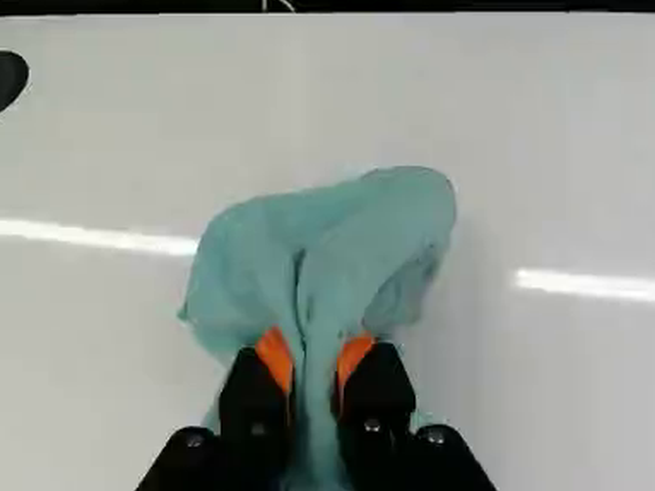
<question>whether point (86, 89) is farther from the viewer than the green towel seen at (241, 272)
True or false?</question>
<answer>True</answer>
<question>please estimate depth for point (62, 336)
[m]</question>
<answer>About 0.278 metres</answer>
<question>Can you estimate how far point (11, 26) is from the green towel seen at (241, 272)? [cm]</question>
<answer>About 46.4 centimetres</answer>
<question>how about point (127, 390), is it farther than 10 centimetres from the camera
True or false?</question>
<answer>True</answer>
